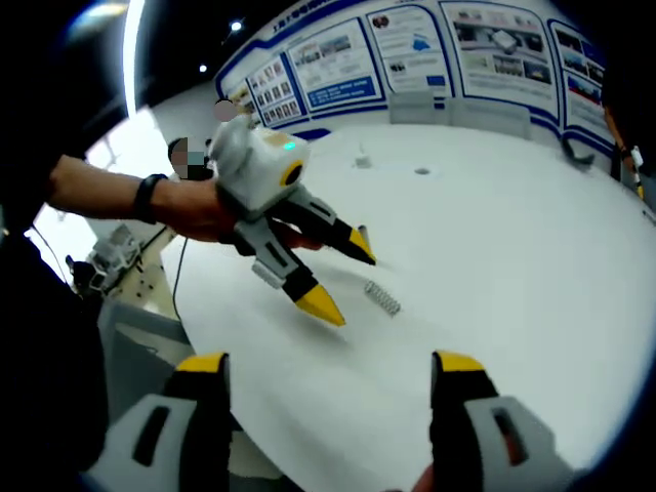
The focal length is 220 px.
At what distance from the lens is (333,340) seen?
234 millimetres

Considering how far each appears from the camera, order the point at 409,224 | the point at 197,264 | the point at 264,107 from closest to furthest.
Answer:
the point at 409,224 < the point at 197,264 < the point at 264,107

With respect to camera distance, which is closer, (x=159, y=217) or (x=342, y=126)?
(x=159, y=217)

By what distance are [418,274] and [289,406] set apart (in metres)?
0.225

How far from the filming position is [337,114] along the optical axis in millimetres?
2306

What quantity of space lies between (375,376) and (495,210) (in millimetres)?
348

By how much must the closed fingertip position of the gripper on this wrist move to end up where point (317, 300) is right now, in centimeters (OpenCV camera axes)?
(-1.6, -2.1, 5.9)

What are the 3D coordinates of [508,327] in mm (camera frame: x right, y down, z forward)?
(199, 83, 170)

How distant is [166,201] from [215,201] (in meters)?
0.071

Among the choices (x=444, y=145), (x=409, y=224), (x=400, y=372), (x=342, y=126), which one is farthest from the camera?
(x=342, y=126)

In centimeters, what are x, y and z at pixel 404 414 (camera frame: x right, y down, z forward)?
(6.8, 15.0, 15.1)

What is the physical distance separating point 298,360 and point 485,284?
0.812 ft

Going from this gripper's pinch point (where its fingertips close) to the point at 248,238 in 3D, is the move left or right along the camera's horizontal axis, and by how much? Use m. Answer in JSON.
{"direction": "left", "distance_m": 0.075}

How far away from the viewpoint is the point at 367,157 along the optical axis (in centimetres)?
54.4

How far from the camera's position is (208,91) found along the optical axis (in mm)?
3056

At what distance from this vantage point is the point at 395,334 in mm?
218

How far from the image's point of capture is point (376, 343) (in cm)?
21.6

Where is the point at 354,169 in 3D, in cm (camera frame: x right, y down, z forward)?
(6.5, -24.1, 58.1)

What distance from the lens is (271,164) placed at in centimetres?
14.2

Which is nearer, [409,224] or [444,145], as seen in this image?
[409,224]

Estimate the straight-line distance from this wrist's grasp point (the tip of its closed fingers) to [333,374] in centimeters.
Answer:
10.2

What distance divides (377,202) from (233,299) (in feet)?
1.078

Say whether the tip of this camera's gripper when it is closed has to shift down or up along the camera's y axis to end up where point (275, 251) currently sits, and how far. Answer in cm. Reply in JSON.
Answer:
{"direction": "up", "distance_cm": 6.4}

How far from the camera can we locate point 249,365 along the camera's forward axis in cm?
23.3

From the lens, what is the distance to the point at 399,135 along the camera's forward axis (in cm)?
76.1

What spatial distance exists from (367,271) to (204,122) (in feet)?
16.141

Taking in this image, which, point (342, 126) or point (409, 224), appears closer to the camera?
point (409, 224)
